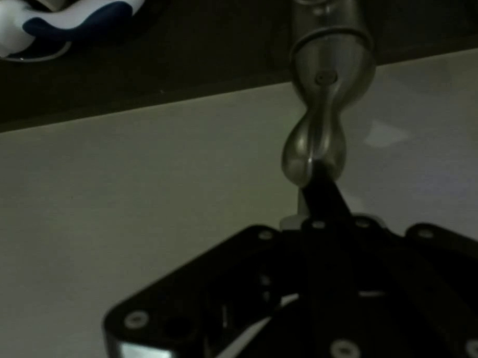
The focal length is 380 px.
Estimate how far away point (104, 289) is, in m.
0.348
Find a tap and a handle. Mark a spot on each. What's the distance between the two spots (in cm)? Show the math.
Tap: at (331, 61), depth ≈ 20.8 cm
Handle: at (114, 2), depth ≈ 32.2 cm
Gap across the image ≈ 17.9 cm
Depth gap = 32.2 - 20.8 = 11.4 cm
Total distance = √(gap across the image² + depth gap²) = √(17.9² + 11.4²) = 21.2 cm
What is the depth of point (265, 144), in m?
0.338
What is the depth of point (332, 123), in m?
0.187
